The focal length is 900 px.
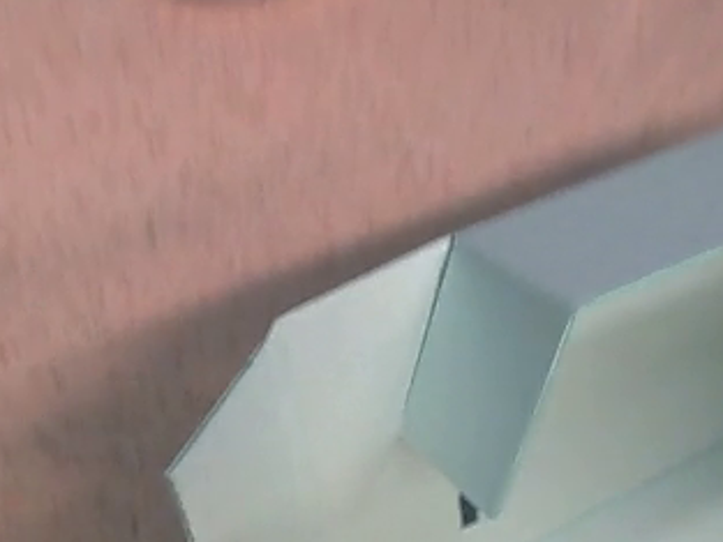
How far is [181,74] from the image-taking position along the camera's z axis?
0.346m

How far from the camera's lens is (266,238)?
30.4cm

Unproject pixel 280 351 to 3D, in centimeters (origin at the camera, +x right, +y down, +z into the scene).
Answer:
(-1.6, 1.6, 17.3)

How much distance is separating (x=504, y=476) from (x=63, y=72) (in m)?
0.234

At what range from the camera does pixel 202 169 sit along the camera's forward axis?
31.8cm

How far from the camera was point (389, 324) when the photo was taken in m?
0.190

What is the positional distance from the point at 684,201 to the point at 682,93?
0.714 feet

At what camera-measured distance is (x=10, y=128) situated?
1.026ft

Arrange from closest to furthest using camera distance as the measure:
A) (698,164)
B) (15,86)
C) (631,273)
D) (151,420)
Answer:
1. (631,273)
2. (698,164)
3. (151,420)
4. (15,86)

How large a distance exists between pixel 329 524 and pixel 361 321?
50 millimetres

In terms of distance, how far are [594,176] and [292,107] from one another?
0.381ft

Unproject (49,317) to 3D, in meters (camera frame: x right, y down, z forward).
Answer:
(-0.096, 0.014, 0.268)

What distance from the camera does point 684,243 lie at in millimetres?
184

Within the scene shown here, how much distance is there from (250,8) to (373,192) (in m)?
0.106

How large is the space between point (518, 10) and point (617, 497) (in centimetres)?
22.9

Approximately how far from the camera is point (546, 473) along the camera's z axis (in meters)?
0.244

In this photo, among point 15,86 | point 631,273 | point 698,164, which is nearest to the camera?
point 631,273

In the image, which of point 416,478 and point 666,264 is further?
point 416,478

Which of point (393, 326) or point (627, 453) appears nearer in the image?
point (393, 326)

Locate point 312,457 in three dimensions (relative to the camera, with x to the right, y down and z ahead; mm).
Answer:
(-10, 40, 188)

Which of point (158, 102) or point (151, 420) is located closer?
point (151, 420)

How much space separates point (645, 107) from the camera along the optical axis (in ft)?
1.261

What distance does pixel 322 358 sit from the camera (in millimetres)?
182
